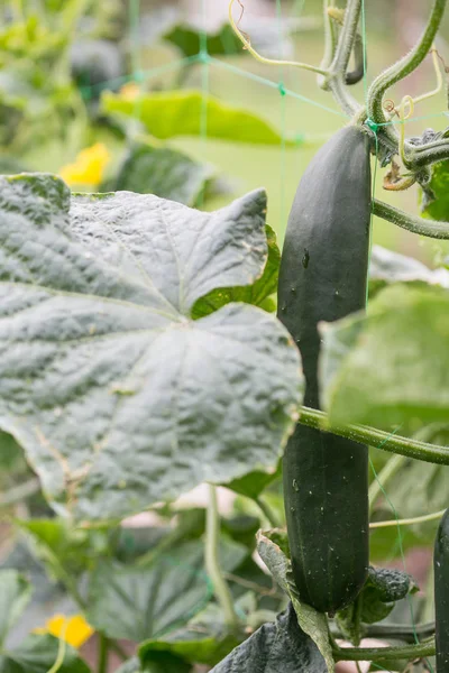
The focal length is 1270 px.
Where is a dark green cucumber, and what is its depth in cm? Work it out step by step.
Position in the image: (302, 309)
Edges: (322, 611), (336, 134)
Apparent size = √((336 - 322)² + (611 - 134)²) = 477 px
Actual size ≈ 23.5 cm
Depth = focal length · actual size / apparent size = 1270 · 23.5 / 477 = 62.6 cm
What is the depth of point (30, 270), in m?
0.595
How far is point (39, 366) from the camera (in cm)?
57.1
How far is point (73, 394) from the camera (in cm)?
56.5
